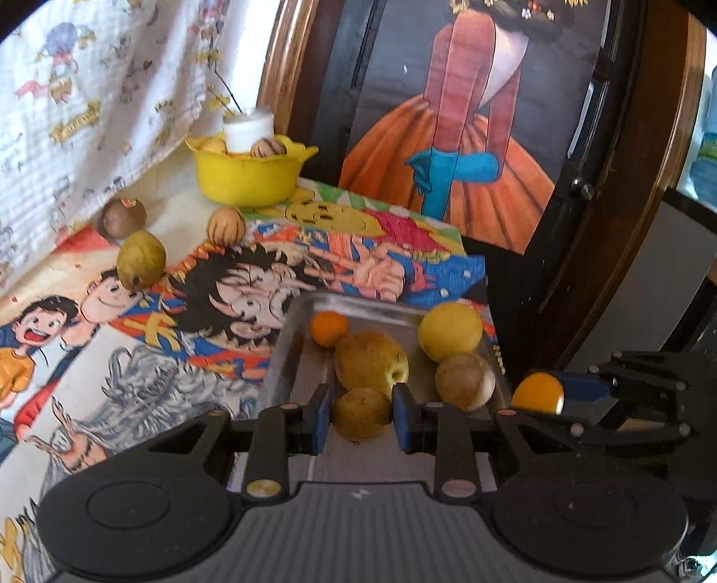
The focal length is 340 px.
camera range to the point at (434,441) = 3.9 inches
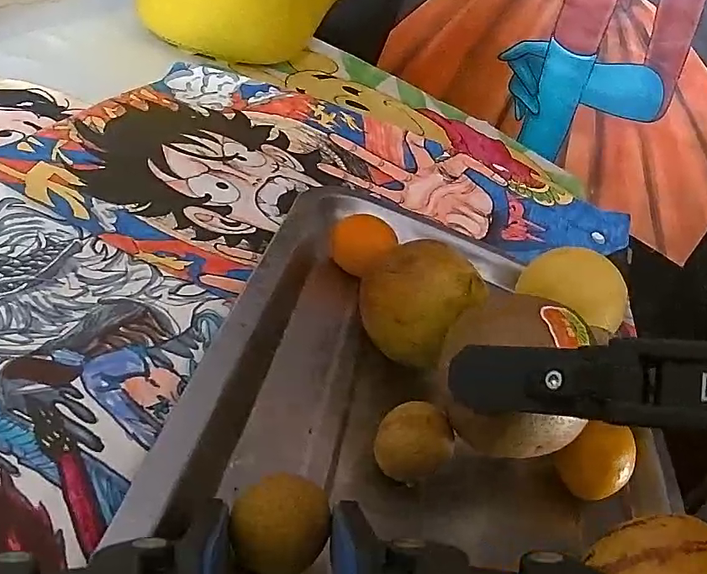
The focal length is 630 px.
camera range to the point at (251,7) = 18.7 inches
